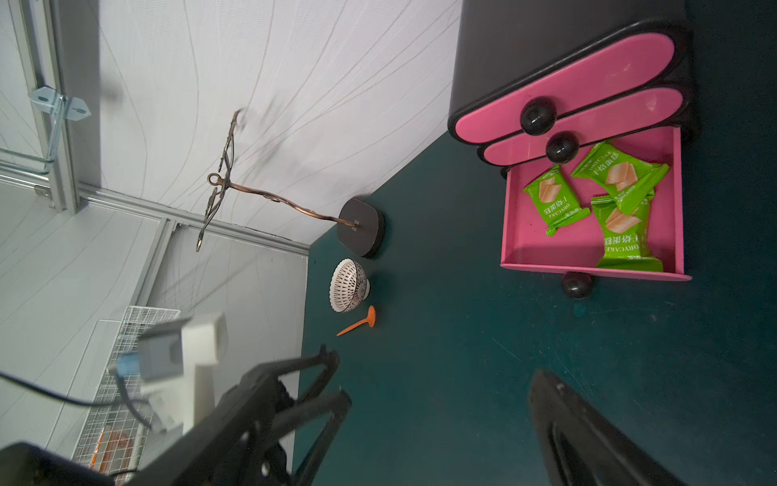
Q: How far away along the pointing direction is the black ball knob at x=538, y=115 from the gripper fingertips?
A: 203 mm
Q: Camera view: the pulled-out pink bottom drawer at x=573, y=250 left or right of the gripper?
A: Right
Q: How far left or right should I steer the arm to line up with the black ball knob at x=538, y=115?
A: Right by 126 mm
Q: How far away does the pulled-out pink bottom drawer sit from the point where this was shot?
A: 335 mm
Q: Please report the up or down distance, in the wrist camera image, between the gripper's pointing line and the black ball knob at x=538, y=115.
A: Up by 70 mm
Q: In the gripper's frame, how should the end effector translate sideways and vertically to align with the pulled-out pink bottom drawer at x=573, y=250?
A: Right by 217 mm; down by 76 mm
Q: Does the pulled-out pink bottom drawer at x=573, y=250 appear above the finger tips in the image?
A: Yes
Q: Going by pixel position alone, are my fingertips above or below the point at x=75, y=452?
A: Above
